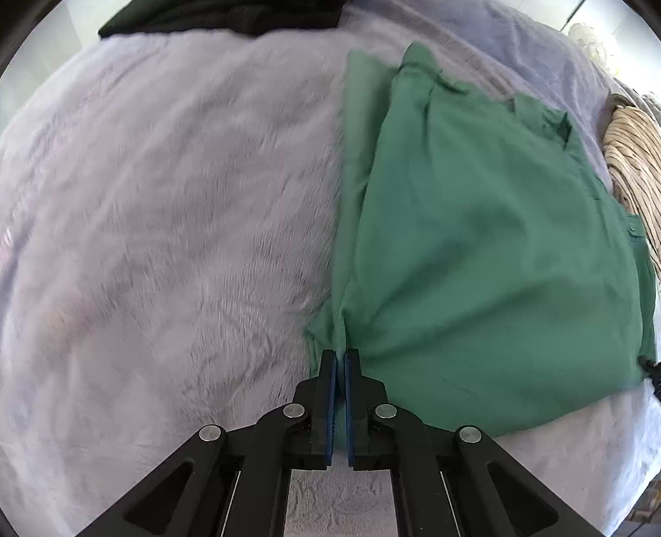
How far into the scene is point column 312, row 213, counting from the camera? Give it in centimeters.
13.2 cm
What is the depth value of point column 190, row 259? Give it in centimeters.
11.9 cm
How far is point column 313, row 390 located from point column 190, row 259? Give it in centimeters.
8.6 cm
